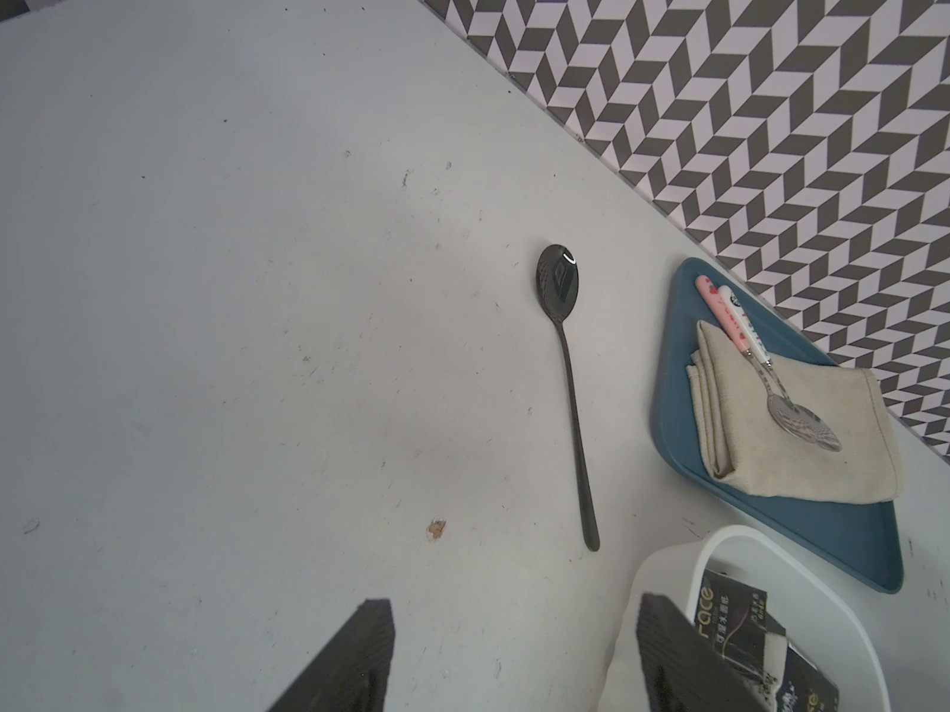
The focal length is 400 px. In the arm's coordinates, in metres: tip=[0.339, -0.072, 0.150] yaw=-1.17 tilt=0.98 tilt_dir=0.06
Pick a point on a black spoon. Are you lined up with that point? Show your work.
Black spoon: at (556, 277)
Spot straight below the gripper: (373, 583)
Offset right in the image ≈ 0.114 m
Offset up in the image ≈ 0.203 m
Image right, in the arm's axes = (cos(yaw), sin(yaw)) = (cos(-1.17), sin(-1.17)) = (0.390, -0.921)
Image up, in the arm's axes = (-sin(yaw), cos(yaw)) = (0.921, 0.390)
Move = offset right × image right + offset up × image up = 0.114 × (0.390, -0.921) + 0.203 × (0.921, 0.390) = (0.231, -0.026) m
Target = tip + move = (0.339, -0.072) + (0.231, -0.026) = (0.570, -0.098) m
Distance to move = √(0.231² + (-0.026)²) = 0.232 m
Lined up (within 0.02 m)? 0.232 ≥ 0.02, so no
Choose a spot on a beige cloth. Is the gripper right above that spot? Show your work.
Beige cloth: at (757, 458)
Spot straight below the gripper: (373, 583)
Offset right in the image ≈ 0.289 m
Offset up in the image ≈ 0.083 m
Image right, in the arm's axes = (cos(yaw), sin(yaw)) = (cos(-1.17), sin(-1.17)) = (0.390, -0.921)
Image up, in the arm's axes = (-sin(yaw), cos(yaw)) = (0.921, 0.390)
Move = offset right × image right + offset up × image up = 0.289 × (0.390, -0.921) + 0.083 × (0.921, 0.390) = (0.189, -0.234) m
Target = tip + move = (0.339, -0.072) + (0.189, -0.234) = (0.528, -0.306) m
Distance to move = √(0.189² + (-0.234)²) = 0.301 m
Lined up (within 0.02 m)? 0.301 ≥ 0.02, so no
